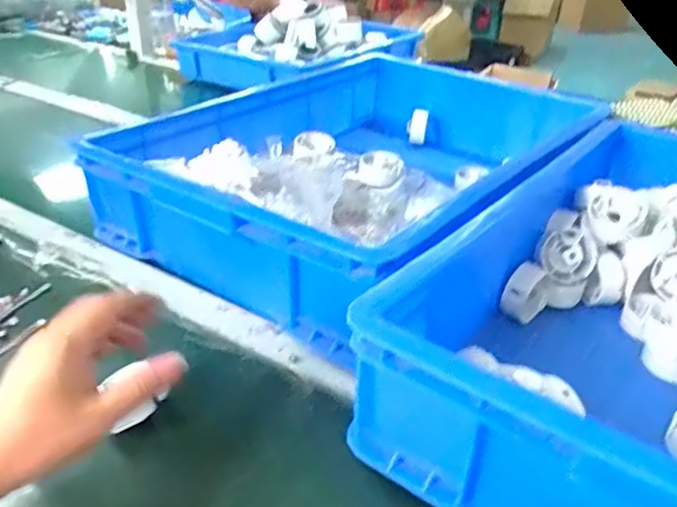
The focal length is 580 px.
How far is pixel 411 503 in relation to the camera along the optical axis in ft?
1.330

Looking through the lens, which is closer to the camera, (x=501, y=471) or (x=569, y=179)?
(x=501, y=471)

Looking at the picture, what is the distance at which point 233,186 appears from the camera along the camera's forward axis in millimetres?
551

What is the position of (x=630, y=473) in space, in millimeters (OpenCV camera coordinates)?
(144, 108, 287)

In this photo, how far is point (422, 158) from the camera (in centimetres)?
98.0

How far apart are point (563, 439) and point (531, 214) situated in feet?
1.038

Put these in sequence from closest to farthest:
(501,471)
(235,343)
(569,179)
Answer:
(501,471), (235,343), (569,179)

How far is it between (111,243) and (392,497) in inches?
18.25

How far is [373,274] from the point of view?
451 millimetres

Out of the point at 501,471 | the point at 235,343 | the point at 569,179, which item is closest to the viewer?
the point at 501,471

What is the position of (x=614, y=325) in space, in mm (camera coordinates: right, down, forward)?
(275, 72, 581)

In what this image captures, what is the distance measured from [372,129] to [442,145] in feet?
0.402

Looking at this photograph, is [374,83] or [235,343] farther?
[374,83]

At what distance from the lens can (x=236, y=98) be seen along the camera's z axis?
2.637ft

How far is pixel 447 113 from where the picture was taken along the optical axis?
37.26 inches

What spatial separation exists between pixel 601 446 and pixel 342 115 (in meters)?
0.779

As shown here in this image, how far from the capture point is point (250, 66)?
117.7cm

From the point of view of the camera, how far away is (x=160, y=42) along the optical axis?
4.975 ft

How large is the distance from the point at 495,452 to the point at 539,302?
25.0cm

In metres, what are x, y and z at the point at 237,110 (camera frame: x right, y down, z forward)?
(-0.140, -0.198, 0.806)

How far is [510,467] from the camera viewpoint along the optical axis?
1.132 feet

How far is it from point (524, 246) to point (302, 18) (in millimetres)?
950

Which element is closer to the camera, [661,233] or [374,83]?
[661,233]
